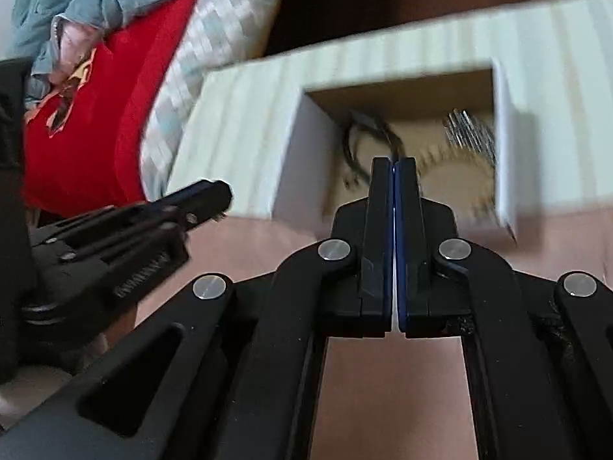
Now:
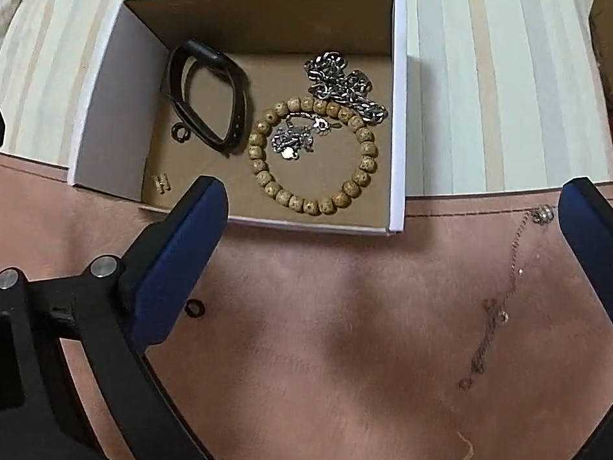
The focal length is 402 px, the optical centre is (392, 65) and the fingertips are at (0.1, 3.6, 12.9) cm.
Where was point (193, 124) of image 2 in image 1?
[360, 173]
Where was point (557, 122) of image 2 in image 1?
out of view
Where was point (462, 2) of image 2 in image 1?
[555, 61]
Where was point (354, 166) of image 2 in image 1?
[483, 194]
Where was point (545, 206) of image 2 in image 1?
out of view
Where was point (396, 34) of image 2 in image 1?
[498, 92]
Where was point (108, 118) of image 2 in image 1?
[297, 171]
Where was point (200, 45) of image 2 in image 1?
[361, 117]
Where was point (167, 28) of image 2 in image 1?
[334, 107]
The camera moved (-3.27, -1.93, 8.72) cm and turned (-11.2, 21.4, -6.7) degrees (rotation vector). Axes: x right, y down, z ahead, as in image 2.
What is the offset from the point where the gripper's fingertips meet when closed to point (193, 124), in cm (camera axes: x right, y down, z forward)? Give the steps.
Same point in image 1: (360, 173)
Lens distortion: noticeable, but triangulation still works here
Without the rotation = (360, 173) rotated by (11.2, -21.4, 6.7) degrees = (191, 84)
Disparity in y = 84 − 124 = -40 px
Pixels from centre = 84 − 65 = 19 px
Depth = (focal length × move down − pixels from centre × move ahead) / disparity = (402 × (-1.93) − 19 × 8.72) / (-40) = (-775.86 − 165.68) / (-40) = -941.54 / (-40) = 23.5 cm
Right of the camera ≈ -12.8 cm
Down from the camera ≈ 3.8 cm
Offset = (right, down, depth) − fingertips = (-12.8, 3.8, 23.5) − (0.1, 3.6, 12.9) = (-12.9, 0.2, 10.6) cm
Would the fingertips close on that exact spot? no
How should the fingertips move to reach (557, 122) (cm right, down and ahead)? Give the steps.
Same point in image 1: out of view, so can't triangulate
Estimated depth ≈ 24.8 cm
Right of the camera ≈ 10.9 cm
Down from the camera ≈ 3.7 cm
Offset = (right, down, depth) − fingertips = (10.9, 3.7, 24.8) − (0.1, 3.6, 12.9) = (10.8, 0.1, 11.9) cm
Would the fingertips close on that exact spot? no
